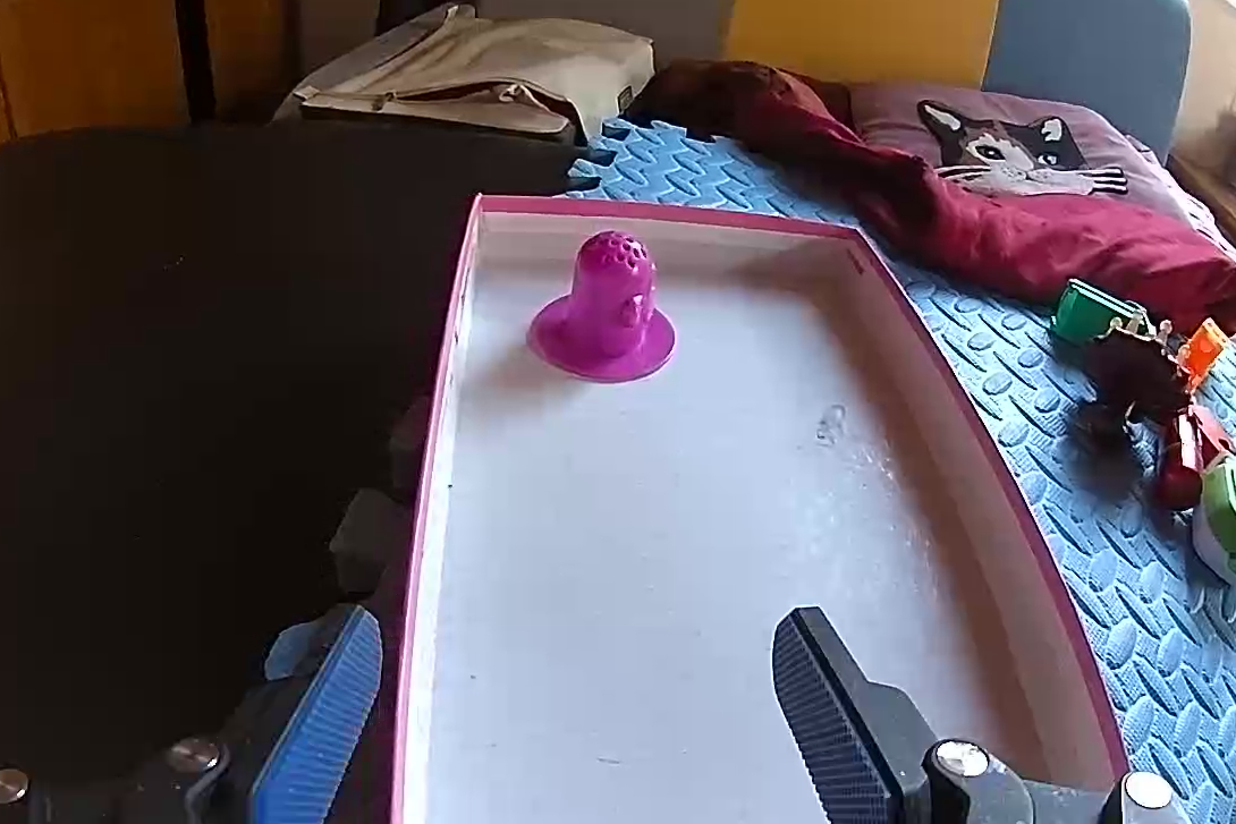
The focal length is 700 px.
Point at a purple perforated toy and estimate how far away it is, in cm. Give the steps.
Position in the image: (606, 307)
Endpoints: (576, 376), (652, 260)
Size in pixels = √((652 − 576)² + (376 − 260)²) = 139 px
Physical size ≈ 5.2 cm
Depth = focal length × physical size / size in pixels = 700 × 5.2 / 139 = 26.2 cm
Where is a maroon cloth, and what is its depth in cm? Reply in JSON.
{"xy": [1012, 226], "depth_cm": 35.7}
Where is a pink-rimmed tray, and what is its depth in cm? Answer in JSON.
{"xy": [911, 416], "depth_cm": 26.0}
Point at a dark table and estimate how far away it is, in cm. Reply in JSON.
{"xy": [48, 362], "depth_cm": 27.7}
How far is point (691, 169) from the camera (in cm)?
41.7
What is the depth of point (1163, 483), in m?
0.24
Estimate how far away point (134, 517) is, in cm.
21.6
